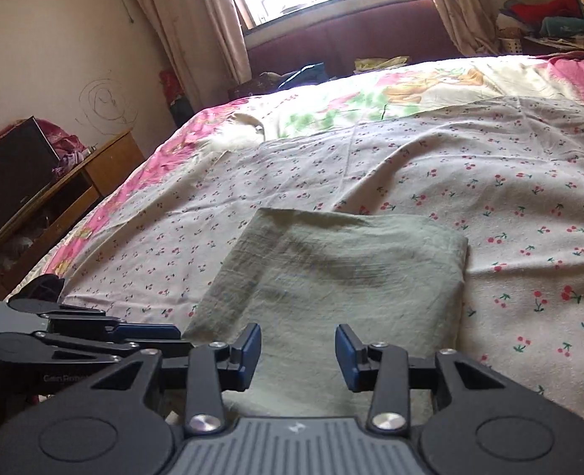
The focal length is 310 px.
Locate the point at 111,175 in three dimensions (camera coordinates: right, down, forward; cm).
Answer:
(-88.2, -31.3, 133.3)

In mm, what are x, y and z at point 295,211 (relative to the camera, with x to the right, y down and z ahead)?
(4, -24, 298)

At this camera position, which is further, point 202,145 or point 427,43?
point 427,43

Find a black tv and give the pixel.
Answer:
(27, 184)

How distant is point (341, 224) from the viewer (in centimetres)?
27.9

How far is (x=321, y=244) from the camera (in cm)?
26.1

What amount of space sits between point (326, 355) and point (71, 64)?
2319mm

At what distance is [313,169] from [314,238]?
21.1 centimetres

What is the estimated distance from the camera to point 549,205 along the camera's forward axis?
8.52 inches

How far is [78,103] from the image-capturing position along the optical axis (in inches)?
61.50

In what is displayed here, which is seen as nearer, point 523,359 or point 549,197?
point 523,359

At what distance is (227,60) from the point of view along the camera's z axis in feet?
6.274

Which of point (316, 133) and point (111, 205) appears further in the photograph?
point (111, 205)

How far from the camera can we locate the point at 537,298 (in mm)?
168

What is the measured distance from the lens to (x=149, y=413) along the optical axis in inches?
2.08

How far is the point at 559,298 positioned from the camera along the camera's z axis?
0.159 m

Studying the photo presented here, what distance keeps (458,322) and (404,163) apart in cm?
24.8

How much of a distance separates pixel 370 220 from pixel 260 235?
101 millimetres
